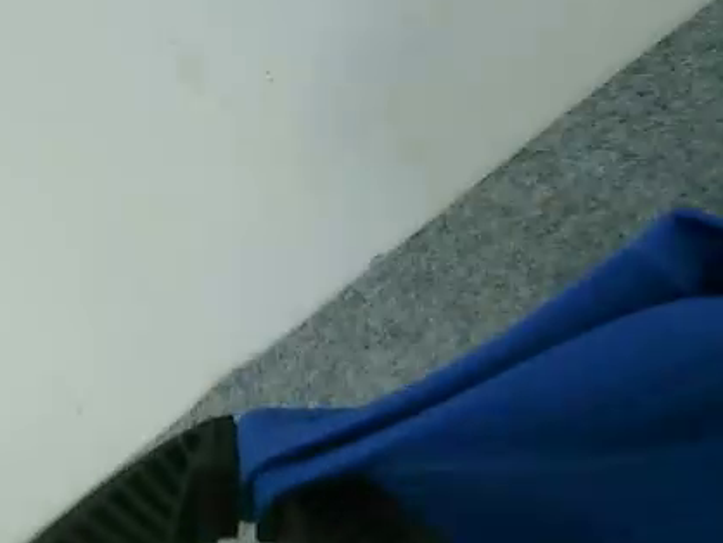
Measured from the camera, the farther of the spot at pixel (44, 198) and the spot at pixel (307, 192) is the spot at pixel (307, 192).
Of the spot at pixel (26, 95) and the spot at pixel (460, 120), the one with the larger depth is the spot at pixel (460, 120).
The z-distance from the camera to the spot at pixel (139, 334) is 412 mm.
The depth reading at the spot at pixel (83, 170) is 344 mm.
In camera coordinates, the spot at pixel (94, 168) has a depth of 346 mm.
